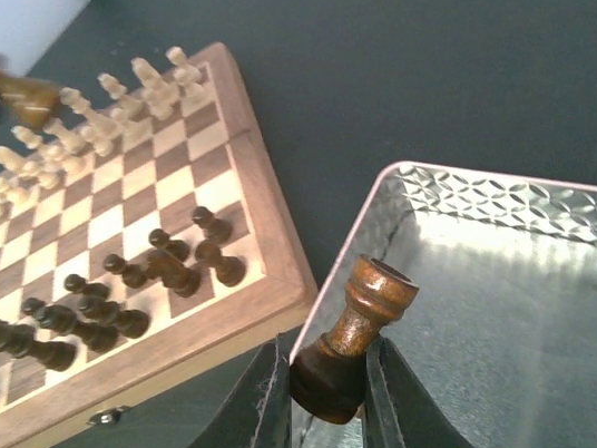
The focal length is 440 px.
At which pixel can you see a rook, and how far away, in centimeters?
(356, 323), 8.6 centimeters

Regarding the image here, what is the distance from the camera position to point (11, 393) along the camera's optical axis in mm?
277

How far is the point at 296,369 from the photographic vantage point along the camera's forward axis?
92 mm

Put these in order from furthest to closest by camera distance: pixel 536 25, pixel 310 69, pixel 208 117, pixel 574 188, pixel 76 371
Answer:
pixel 310 69 → pixel 208 117 → pixel 536 25 → pixel 76 371 → pixel 574 188

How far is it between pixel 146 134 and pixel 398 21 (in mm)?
230

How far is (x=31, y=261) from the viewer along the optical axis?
0.341m

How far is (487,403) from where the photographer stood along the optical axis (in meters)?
0.187

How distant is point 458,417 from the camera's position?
18.9cm

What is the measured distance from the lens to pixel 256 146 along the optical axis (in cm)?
30.6

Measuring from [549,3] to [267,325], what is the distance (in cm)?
29.1

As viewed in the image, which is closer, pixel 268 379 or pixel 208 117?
pixel 268 379

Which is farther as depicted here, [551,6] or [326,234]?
[551,6]

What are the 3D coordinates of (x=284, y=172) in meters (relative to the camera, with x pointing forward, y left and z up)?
(0.314, 0.010, 0.037)

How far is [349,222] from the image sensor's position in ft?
0.881

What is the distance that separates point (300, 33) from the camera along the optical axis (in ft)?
1.314

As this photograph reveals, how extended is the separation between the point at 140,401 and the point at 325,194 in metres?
0.169

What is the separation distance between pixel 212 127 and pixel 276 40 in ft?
0.439

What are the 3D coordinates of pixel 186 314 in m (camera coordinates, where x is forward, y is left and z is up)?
(0.252, 0.064, -0.052)
